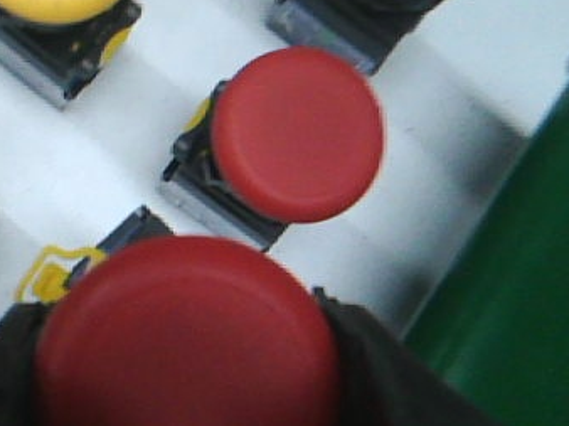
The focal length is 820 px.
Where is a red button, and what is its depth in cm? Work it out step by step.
Location: (187, 366)
Opposite edges: (37, 399), (339, 399)
Size in pixels = 339 − 37 = 302 px
Physical size ≈ 3.9 cm
Distance from the camera = focal length × physical size ÷ size in pixels = 820 × 3.9 ÷ 302 = 10.6 cm
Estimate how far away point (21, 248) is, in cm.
23.4
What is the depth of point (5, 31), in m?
0.208
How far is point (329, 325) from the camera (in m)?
0.114
